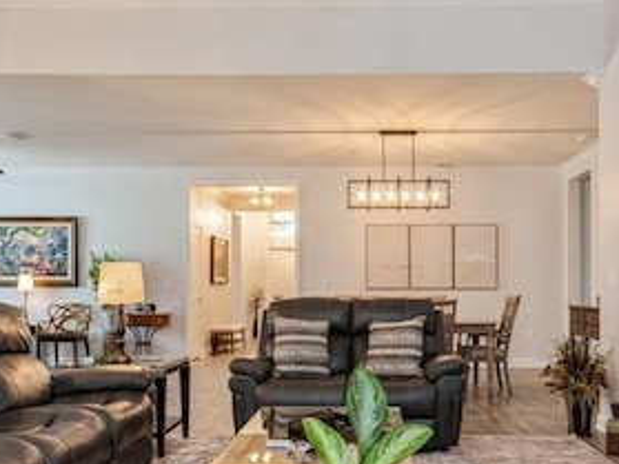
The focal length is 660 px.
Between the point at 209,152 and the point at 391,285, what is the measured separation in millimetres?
2809

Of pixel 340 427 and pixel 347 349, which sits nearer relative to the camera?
pixel 340 427

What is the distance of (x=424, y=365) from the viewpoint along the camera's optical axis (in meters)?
4.46

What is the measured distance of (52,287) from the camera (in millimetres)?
9062

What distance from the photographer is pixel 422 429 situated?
3.42ft

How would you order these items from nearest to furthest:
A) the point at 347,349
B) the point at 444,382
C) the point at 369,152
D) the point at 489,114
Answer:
the point at 444,382 < the point at 347,349 < the point at 489,114 < the point at 369,152

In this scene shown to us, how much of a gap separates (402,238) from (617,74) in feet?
14.6

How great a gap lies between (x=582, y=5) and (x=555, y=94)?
813mm

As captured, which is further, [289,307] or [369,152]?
[369,152]

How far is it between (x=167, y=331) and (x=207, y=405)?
2988 millimetres

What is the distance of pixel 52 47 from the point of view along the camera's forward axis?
16.4 ft

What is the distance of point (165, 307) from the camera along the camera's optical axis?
874 centimetres

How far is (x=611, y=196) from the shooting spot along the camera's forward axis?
451cm

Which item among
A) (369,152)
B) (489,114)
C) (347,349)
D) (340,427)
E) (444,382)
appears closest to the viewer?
(340,427)

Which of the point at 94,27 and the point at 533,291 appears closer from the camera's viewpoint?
the point at 94,27

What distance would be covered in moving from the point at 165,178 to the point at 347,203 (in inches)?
95.7

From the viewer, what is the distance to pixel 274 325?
472 centimetres

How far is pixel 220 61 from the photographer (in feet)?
16.0

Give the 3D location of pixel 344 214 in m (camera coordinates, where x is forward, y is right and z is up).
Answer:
(8.66, 0.48, 0.20)

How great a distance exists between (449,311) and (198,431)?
3308mm

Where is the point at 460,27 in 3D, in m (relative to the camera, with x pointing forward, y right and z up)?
(4.72, 1.06, 1.39)

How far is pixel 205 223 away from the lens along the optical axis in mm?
9889

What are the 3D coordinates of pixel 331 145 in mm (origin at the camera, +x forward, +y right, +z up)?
(7450, 265, 922)
